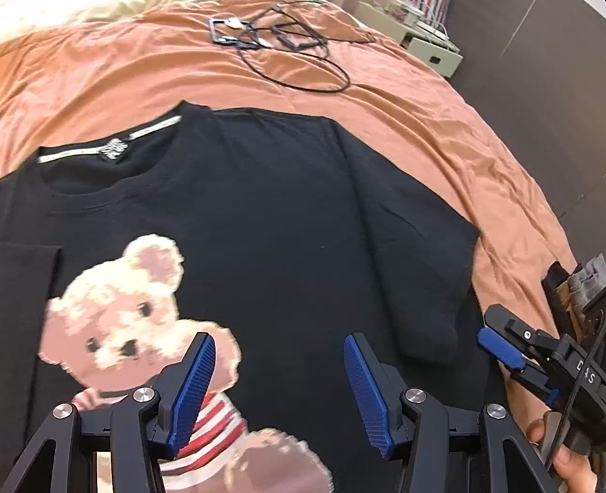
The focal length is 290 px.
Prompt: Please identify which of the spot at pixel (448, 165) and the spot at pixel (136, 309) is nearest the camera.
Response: the spot at pixel (136, 309)

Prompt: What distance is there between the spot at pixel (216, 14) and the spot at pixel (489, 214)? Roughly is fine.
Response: approximately 57 cm

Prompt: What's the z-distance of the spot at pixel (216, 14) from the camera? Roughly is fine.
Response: approximately 41 cm

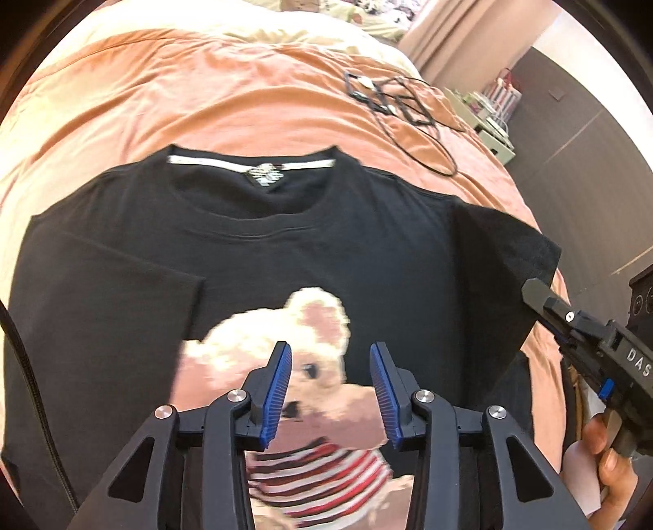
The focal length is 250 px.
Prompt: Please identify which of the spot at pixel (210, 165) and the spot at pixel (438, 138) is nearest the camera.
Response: the spot at pixel (210, 165)

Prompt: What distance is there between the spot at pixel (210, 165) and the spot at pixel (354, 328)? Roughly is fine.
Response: approximately 19 cm

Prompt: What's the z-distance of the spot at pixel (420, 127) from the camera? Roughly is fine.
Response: approximately 40 cm

